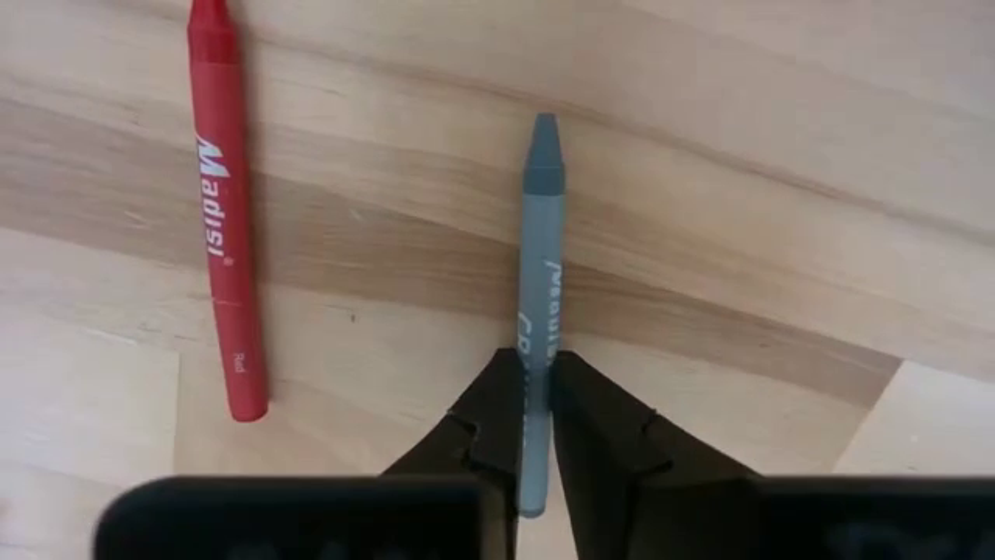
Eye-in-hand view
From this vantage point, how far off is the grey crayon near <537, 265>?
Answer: 0.093 m
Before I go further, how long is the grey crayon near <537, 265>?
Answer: 0.082 m
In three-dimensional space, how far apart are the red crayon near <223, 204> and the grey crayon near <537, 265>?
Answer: 0.060 m
